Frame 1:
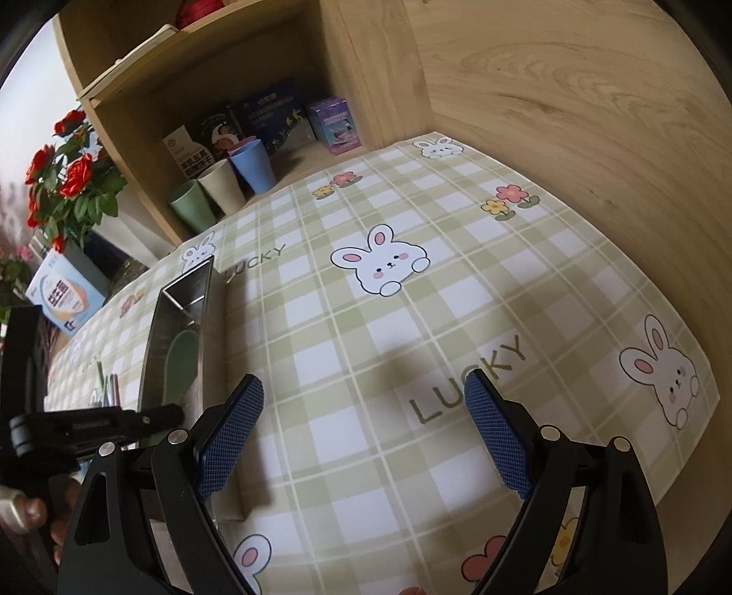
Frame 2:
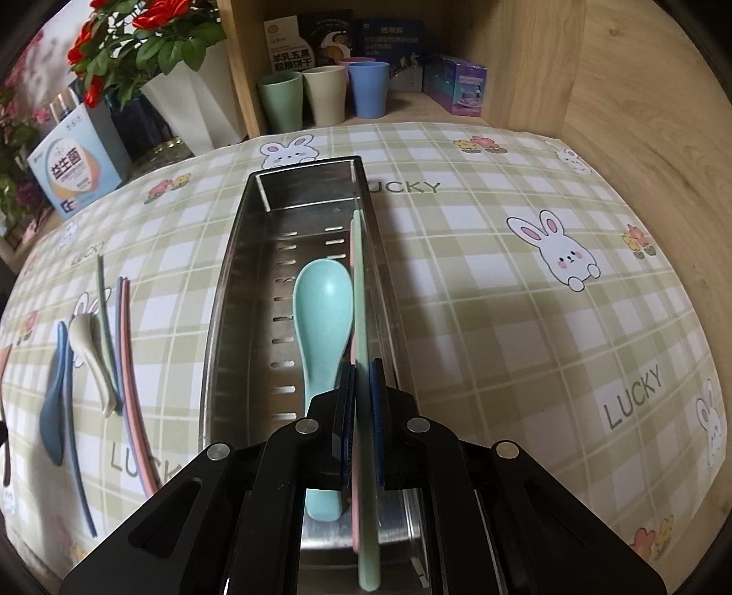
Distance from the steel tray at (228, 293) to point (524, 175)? 33.6 centimeters
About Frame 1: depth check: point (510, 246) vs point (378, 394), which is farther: point (510, 246)
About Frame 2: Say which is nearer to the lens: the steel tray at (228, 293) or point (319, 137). the steel tray at (228, 293)
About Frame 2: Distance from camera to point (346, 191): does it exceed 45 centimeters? no
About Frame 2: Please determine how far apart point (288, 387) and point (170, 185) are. 34.7 centimeters
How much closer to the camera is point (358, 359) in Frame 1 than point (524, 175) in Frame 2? 6.4 centimeters
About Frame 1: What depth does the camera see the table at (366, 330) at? 22.6 centimeters
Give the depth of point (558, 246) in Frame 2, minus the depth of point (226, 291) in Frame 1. -10.6 centimeters
